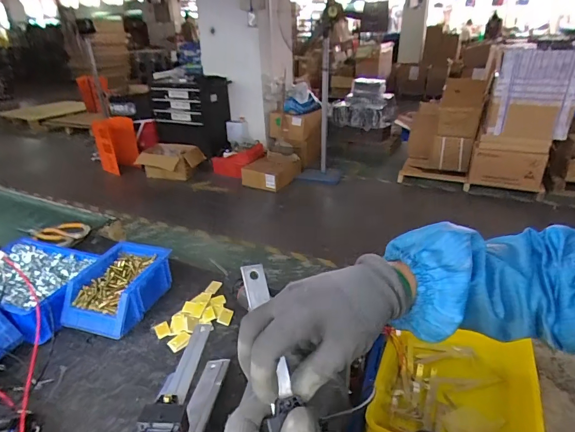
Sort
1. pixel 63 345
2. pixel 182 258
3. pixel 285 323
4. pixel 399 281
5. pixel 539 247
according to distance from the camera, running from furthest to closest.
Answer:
1. pixel 182 258
2. pixel 63 345
3. pixel 539 247
4. pixel 399 281
5. pixel 285 323

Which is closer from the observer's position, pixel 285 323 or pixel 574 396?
pixel 285 323

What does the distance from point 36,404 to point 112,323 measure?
0.121 m

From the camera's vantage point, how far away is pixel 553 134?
2372 millimetres

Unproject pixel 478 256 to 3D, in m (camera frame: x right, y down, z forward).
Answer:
(0.172, 0.036, 0.332)

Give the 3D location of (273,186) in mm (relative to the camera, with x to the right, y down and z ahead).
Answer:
(-115, -236, 2977)

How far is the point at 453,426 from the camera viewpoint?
116.6cm

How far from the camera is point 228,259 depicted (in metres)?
2.045

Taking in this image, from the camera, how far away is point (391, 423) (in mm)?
1176

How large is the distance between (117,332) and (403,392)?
1.077 m

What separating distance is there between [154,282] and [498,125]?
8.415 feet

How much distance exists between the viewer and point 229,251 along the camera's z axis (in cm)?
213.9

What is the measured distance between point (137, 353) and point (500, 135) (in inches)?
102.22

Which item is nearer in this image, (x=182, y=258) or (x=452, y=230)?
(x=452, y=230)

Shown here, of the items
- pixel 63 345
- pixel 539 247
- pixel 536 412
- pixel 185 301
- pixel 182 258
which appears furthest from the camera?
pixel 182 258

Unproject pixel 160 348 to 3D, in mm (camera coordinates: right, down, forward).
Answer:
(-179, 187, 521)

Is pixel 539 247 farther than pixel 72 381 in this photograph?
No

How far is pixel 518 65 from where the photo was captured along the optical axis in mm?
2299

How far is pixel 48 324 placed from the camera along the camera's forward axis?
52.5cm

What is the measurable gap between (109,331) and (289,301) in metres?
0.354

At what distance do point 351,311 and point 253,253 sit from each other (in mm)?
1861

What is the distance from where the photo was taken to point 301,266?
2.057 metres

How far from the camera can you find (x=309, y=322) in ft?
0.920
